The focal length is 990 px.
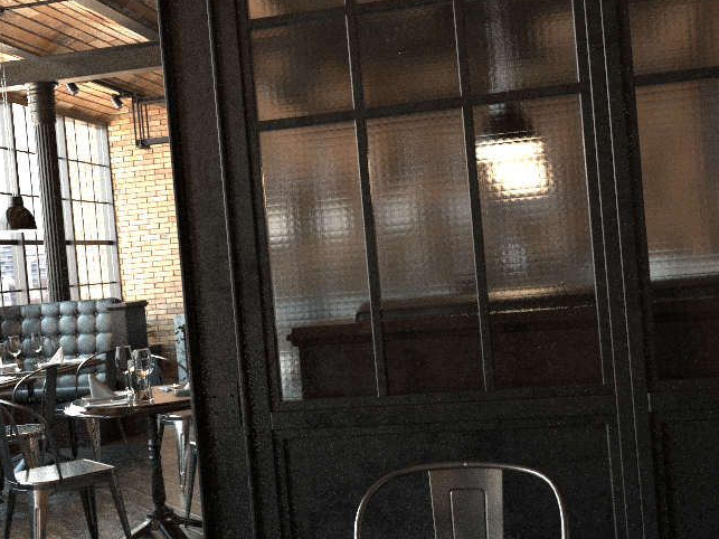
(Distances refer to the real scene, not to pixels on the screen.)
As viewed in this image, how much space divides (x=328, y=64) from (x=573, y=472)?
1.36m

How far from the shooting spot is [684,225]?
2.73 meters

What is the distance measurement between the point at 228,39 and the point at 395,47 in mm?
497

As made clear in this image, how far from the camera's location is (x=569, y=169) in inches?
110

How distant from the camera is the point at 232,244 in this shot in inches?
116

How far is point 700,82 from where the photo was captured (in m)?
2.72

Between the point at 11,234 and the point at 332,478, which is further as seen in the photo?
the point at 11,234

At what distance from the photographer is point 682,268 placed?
8.98 ft

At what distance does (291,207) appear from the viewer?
9.64 feet

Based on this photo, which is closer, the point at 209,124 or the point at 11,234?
the point at 209,124

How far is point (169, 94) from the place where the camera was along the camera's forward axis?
9.74 ft

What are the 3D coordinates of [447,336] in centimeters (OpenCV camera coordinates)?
(25, 19, 286)

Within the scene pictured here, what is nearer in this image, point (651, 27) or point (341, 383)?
point (651, 27)

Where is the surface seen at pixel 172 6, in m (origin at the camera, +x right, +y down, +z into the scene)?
(-0.56, -0.80, 2.99)

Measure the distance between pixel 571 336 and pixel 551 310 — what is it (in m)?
0.09

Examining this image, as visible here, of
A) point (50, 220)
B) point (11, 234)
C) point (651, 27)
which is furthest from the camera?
point (11, 234)

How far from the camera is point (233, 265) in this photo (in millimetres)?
2933

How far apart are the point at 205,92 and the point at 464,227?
2.88 feet

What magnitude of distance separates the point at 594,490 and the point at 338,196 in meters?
1.11

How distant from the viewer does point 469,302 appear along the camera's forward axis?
9.34ft

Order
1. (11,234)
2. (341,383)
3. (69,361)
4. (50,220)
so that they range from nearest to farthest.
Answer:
(341,383), (69,361), (50,220), (11,234)

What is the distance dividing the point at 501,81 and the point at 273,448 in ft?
4.13

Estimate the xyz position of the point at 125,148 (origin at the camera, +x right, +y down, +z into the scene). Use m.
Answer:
(-3.15, -1.63, 13.28)
